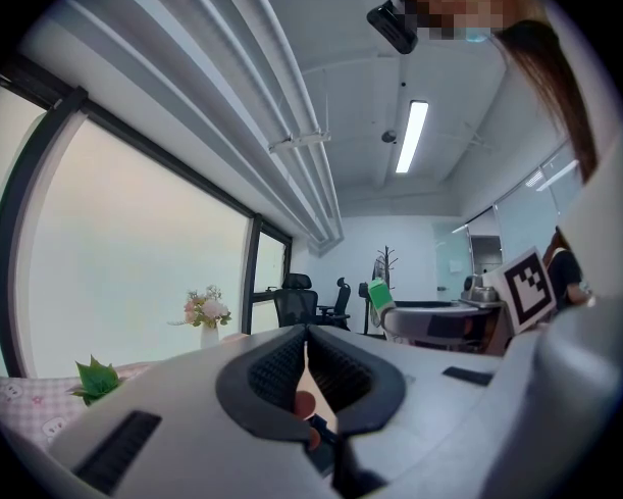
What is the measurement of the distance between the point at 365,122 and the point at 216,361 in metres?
2.852

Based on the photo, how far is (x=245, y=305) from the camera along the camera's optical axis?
4.655 feet

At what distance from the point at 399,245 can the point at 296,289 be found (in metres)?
2.413

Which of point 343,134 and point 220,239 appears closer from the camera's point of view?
point 220,239

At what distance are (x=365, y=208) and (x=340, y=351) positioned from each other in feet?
11.836

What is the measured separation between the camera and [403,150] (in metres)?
1.757

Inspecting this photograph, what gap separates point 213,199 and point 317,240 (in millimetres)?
2338

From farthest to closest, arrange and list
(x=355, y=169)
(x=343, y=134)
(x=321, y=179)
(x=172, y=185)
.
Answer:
(x=355, y=169) > (x=343, y=134) > (x=321, y=179) > (x=172, y=185)

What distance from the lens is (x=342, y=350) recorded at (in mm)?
70

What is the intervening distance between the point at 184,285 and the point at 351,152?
311.6cm

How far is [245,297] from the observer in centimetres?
143.4

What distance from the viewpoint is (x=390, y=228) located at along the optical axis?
3087 millimetres

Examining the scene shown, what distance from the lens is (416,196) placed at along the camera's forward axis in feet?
10.059

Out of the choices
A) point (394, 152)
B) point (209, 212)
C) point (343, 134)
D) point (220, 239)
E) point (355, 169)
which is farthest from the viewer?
point (355, 169)

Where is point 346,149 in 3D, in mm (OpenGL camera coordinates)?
(641, 1816, -2484)

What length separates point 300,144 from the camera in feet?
2.982

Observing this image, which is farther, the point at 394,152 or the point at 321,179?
the point at 394,152

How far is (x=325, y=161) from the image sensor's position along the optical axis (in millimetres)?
1127

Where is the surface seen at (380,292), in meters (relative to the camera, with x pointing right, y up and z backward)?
(0.074, -0.045, -0.153)

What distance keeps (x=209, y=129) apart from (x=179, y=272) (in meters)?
0.938

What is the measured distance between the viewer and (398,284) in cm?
279.5

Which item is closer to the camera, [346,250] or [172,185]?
[172,185]

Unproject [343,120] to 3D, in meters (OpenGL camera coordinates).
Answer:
(0.494, 1.947, -1.915)
